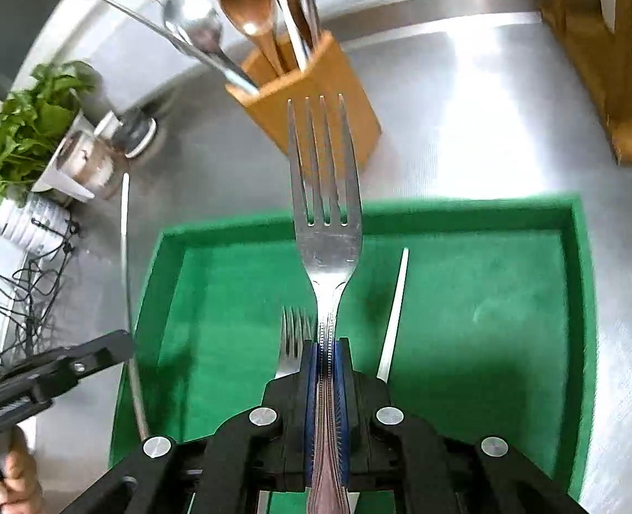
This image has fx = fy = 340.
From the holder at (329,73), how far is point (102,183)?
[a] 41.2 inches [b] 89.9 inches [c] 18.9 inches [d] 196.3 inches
[c] 18.9 inches

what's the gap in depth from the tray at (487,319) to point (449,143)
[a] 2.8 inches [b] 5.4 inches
[a] 2.8 inches

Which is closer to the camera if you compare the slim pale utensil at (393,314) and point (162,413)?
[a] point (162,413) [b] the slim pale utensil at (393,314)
[b] the slim pale utensil at (393,314)

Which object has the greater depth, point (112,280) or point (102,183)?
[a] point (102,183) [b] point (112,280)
[a] point (102,183)

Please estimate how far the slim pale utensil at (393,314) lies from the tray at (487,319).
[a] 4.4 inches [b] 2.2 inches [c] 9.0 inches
[b] 2.2 inches

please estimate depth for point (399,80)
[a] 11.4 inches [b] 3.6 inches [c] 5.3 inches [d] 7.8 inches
[a] 11.4 inches

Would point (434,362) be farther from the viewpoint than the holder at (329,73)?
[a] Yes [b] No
[b] No

